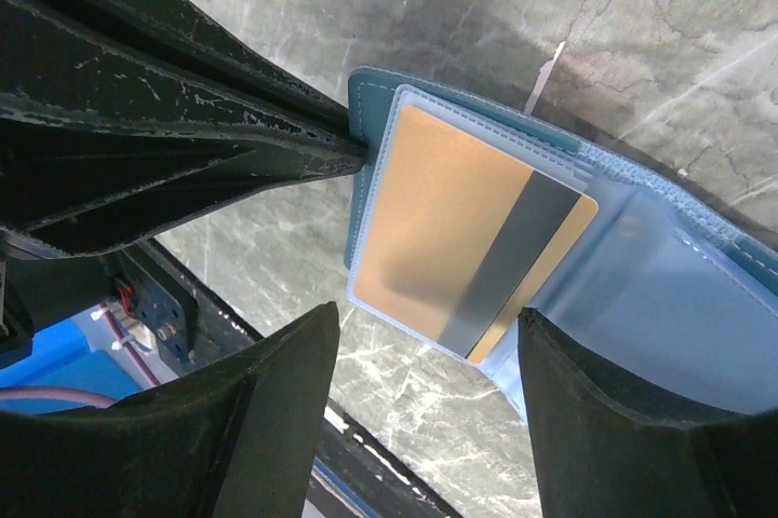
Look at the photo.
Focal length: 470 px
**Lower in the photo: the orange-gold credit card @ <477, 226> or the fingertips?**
the fingertips

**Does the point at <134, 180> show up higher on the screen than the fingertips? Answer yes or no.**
yes

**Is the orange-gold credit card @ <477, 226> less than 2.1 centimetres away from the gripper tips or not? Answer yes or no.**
no

